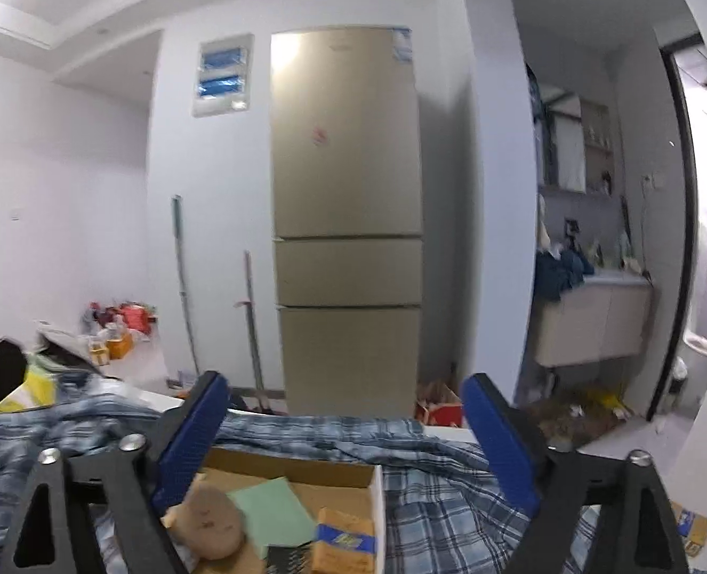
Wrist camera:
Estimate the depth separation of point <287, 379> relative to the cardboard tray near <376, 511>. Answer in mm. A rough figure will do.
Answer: 969 millimetres
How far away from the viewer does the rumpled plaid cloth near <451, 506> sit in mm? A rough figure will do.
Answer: 289 millimetres
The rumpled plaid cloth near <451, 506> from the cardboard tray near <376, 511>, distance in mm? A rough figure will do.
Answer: 88 millimetres
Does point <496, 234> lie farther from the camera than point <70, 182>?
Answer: nope
